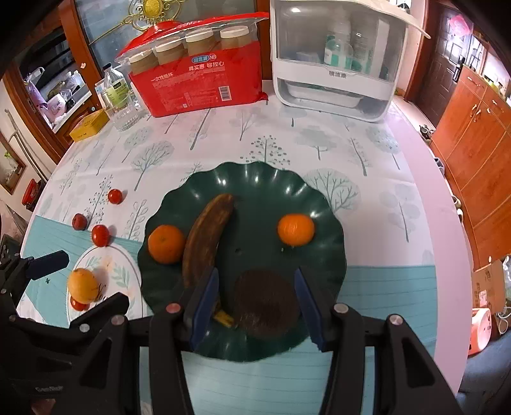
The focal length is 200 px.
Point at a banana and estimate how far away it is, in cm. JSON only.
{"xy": [204, 234], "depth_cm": 20.1}
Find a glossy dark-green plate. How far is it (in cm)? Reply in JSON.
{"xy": [267, 193], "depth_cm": 24.9}
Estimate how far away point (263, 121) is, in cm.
34.6
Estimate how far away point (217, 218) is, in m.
0.212
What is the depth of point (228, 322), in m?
0.177
